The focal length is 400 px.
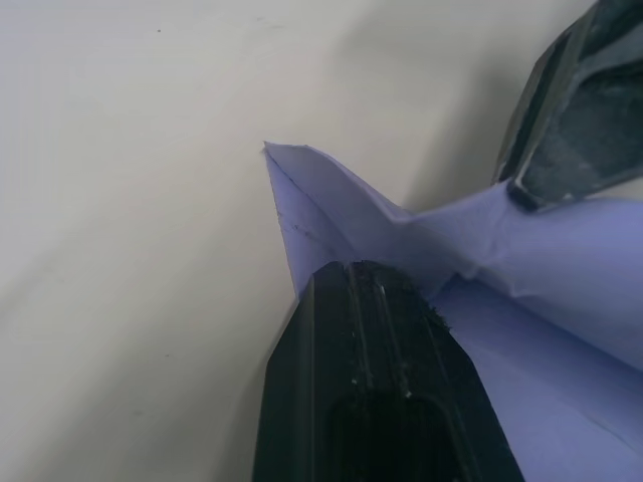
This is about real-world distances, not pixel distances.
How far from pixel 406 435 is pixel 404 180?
7.5 centimetres

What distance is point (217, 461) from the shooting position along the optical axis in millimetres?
75

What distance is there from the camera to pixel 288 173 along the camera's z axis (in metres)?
0.107

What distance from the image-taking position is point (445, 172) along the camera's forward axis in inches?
4.60

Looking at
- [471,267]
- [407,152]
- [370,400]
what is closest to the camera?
[370,400]

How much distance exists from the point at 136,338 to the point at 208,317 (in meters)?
0.016

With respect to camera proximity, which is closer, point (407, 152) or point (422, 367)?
point (422, 367)

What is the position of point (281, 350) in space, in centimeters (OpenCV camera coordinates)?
(-0.7, 1.9, 6.8)

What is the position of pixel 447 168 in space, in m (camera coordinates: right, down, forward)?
(0.038, -0.022, 0.118)

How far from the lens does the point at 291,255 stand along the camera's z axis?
9.7cm

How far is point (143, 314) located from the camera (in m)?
0.091

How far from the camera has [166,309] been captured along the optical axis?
3.60 inches

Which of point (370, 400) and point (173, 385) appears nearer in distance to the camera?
point (370, 400)

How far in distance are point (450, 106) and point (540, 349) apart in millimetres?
86

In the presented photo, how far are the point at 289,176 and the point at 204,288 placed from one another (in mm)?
36

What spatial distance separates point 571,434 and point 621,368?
0.019m

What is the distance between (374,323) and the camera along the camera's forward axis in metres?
0.064

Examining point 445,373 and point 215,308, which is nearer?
point 445,373

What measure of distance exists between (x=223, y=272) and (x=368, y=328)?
0.047m

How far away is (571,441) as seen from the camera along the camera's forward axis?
0.079 metres

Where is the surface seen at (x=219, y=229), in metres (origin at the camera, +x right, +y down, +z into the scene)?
(-0.027, -0.003, 0.103)

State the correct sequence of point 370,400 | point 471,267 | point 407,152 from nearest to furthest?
1. point 370,400
2. point 471,267
3. point 407,152

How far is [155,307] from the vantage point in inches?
3.60
